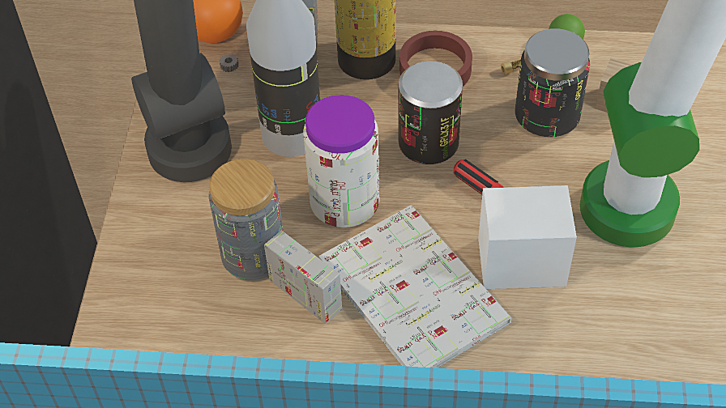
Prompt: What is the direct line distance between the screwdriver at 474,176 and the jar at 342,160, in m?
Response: 0.19 m

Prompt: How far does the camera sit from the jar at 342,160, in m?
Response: 1.25 m

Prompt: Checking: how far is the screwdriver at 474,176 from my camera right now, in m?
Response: 1.37 m

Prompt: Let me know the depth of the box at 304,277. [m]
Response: 1.24 m

